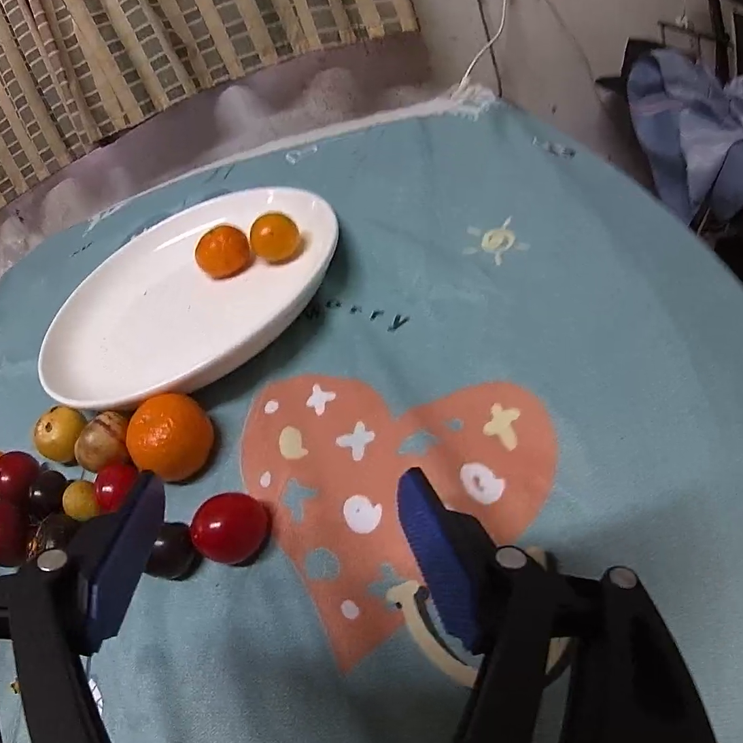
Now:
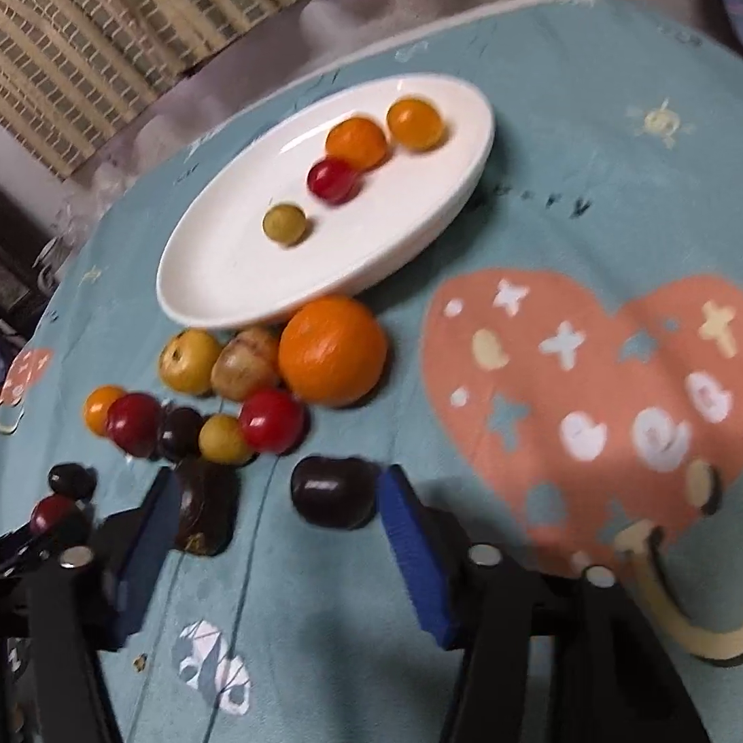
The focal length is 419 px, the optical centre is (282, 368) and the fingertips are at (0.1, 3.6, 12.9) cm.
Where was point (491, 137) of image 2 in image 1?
[330, 257]
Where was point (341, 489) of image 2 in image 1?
[167, 547]
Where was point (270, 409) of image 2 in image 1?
[118, 480]
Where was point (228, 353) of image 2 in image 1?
[89, 430]
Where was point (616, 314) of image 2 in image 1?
[401, 417]
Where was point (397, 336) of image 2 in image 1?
[224, 427]
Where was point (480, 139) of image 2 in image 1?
[320, 259]
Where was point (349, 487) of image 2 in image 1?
[173, 545]
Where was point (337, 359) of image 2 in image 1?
[168, 445]
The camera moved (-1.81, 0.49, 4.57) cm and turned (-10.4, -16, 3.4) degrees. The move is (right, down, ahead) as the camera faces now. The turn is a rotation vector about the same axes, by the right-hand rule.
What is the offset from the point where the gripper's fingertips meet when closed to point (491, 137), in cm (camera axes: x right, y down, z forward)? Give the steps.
Match in image 1: (330, 257)
Lens distortion: too large to triangulate
Estimated depth ≈ 16.4 cm
Right of the camera ≈ 10.3 cm
Down from the camera ≈ -11.4 cm
Offset = (right, down, depth) - fingertips = (10.3, -11.4, 16.4) - (0.1, 3.6, 12.9) = (10.2, -15.0, 3.5) cm
Between the fingers? no
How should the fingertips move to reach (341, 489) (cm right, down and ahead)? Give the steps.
Match in image 1: (167, 547)
Lens distortion: too large to triangulate
Estimated depth ≈ 13.8 cm
Right of the camera = (x - centre x) * depth / focal length = (341 - 282) * 13.8 / 419 = 1.9 cm
Down from the camera = (y - centre y) * depth / focal length = (489 - 368) * 13.8 / 419 = 4.0 cm
Offset = (right, down, depth) - fingertips = (1.9, 4.0, 13.8) - (0.1, 3.6, 12.9) = (1.8, 0.4, 0.9) cm
Between the fingers? maybe
